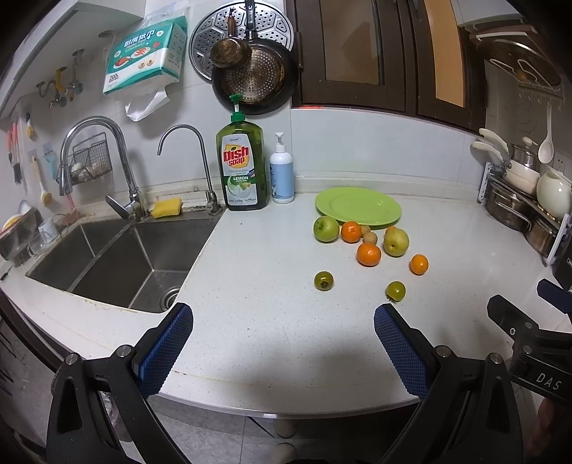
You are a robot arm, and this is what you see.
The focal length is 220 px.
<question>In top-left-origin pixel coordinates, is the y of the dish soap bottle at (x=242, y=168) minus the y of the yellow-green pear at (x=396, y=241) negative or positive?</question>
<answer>negative</answer>
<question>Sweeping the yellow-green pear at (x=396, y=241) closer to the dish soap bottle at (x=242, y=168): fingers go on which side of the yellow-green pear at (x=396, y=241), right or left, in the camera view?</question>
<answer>right</answer>
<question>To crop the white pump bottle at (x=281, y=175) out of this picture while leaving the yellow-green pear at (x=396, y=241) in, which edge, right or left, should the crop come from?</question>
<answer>left</answer>
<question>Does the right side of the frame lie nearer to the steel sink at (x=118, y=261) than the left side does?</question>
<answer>no</answer>
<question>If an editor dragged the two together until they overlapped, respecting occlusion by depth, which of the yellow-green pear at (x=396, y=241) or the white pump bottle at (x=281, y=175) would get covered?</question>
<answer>the white pump bottle</answer>
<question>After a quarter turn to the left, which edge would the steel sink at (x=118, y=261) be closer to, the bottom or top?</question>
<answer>bottom</answer>
